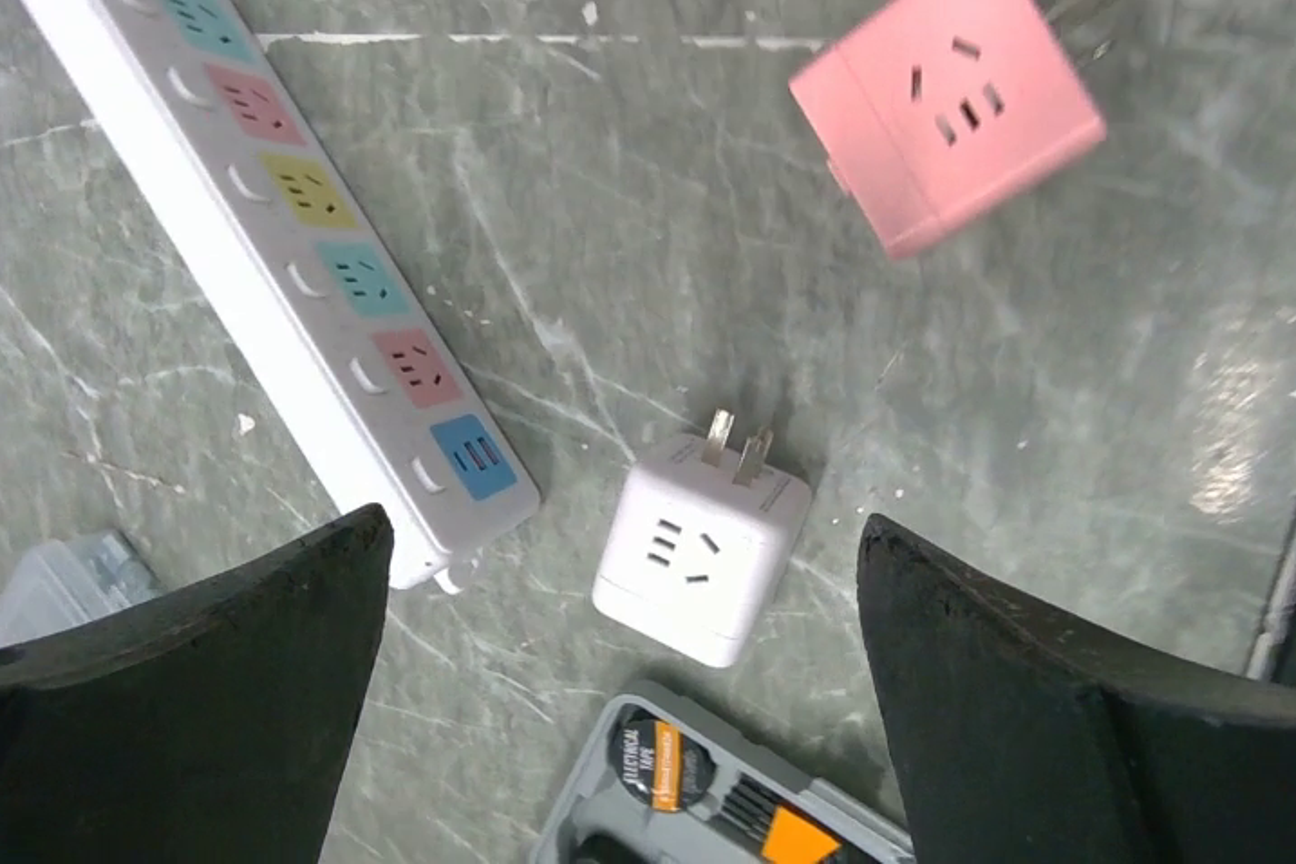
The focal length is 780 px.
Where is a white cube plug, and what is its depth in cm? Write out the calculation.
Pixel: (713, 510)
Edge pixels: (655, 638), (736, 452)
Size in the image = √((736 - 655)² + (638 - 452)²) = 203 px
Physical size ≈ 7.1 cm
Depth = focal length · physical size / size in the image = 780 · 7.1 / 203 = 27.3 cm
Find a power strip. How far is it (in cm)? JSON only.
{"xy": [378, 403], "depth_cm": 27.8}
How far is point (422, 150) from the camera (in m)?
0.323
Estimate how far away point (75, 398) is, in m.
0.435
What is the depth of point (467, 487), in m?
0.295
